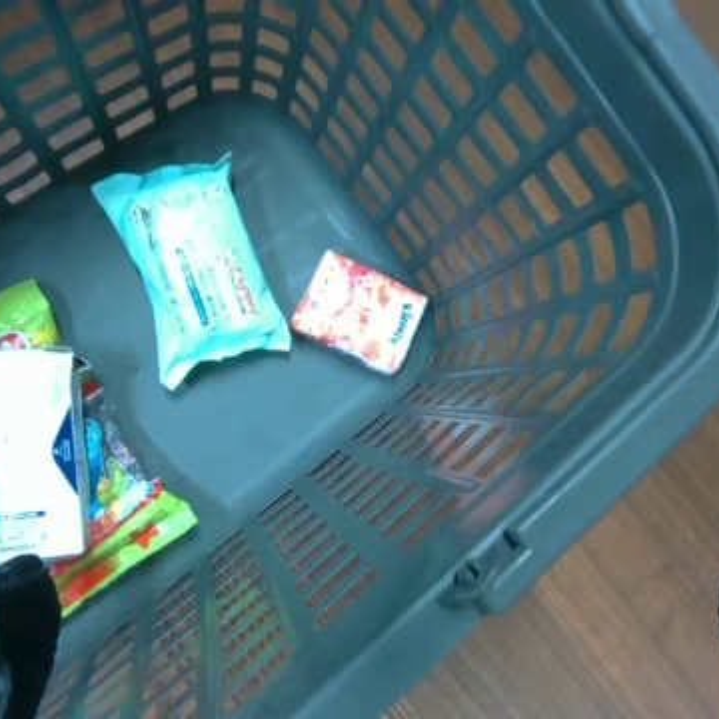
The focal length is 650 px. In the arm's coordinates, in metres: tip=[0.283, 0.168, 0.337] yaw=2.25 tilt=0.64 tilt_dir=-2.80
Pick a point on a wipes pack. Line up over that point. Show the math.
Wipes pack: at (172, 210)
Spot straight below the gripper: (268, 484)
Offset right in the image ≈ -0.062 m
Offset up in the image ≈ 0.158 m
Image right, in the arm's axes = (cos(yaw), sin(yaw)) = (cos(2.25), sin(2.25)) = (-0.628, 0.778)
Image up, in the arm's axes = (-sin(yaw), cos(yaw)) = (-0.778, -0.628)
Move = offset right × image right + offset up × image up = -0.062 × (-0.628, 0.778) + 0.158 × (-0.778, -0.628) = (-0.084, -0.147) m
Goal = tip + move = (0.283, 0.168) + (-0.084, -0.147) = (0.199, 0.021) m
Length of the move = √((-0.084)² + (-0.147)²) = 0.169 m
Lined up before the move (within 0.02 m)? 0.169 ≥ 0.02, so no
